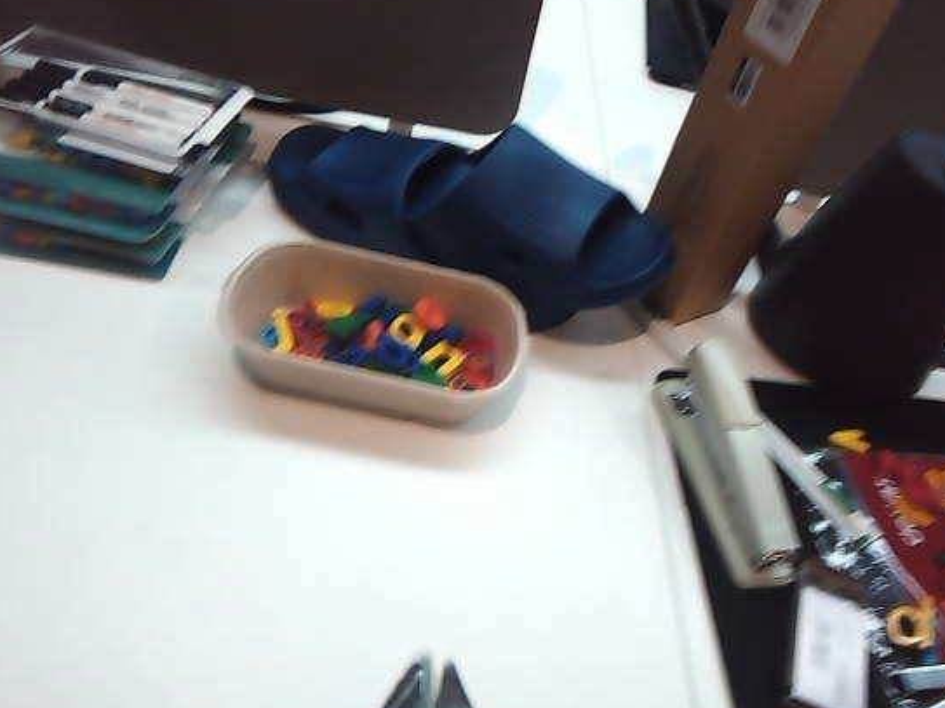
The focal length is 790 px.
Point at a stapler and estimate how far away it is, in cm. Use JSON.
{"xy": [710, 416], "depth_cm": 51.3}
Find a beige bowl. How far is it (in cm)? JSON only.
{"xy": [284, 275], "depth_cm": 53.8}
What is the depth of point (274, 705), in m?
0.38
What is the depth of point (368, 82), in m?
0.69
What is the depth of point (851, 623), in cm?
45.5
